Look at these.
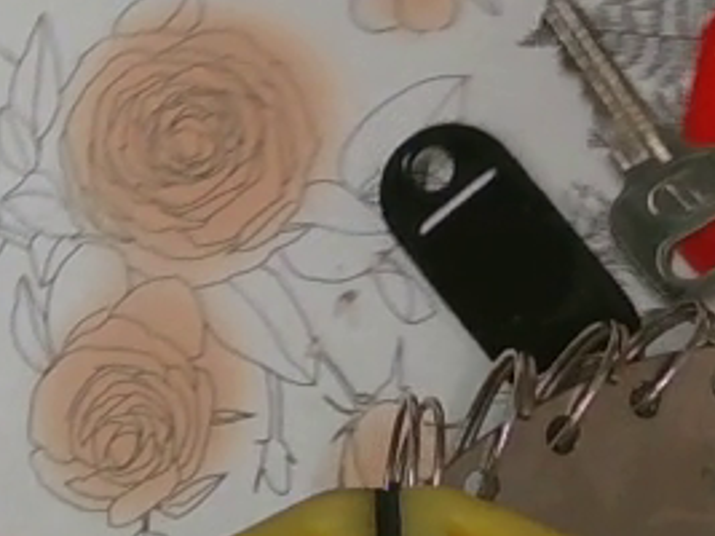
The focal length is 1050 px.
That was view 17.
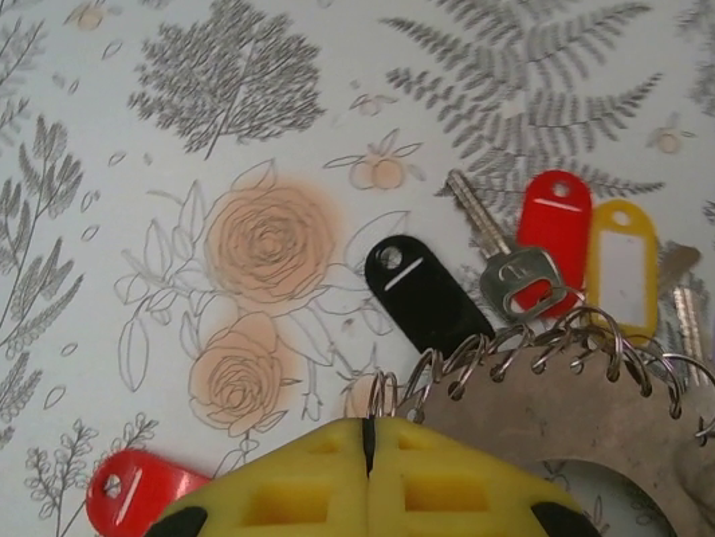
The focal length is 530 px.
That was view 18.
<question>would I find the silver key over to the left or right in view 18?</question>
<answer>right</answer>
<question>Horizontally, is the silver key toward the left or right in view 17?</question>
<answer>right</answer>
